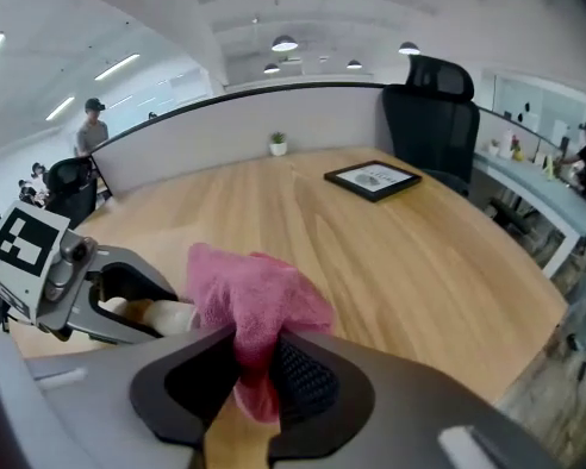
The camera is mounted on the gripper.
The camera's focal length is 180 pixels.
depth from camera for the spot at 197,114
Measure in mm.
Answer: 544 mm
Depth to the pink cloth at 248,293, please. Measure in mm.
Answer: 98 mm
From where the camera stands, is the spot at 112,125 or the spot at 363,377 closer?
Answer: The spot at 363,377
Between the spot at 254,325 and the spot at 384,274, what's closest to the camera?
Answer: The spot at 254,325
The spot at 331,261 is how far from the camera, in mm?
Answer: 243 mm
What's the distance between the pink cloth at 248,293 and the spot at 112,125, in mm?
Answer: 6483 mm
